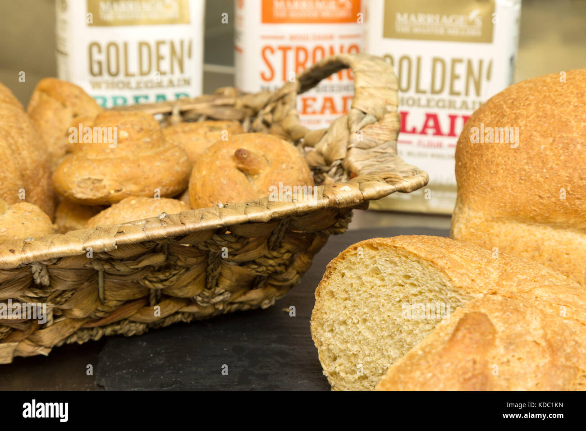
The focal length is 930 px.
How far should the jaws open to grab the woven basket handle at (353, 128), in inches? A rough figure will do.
Approximately 4 inches.
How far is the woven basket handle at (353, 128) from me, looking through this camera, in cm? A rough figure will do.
About 58 centimetres from the camera.
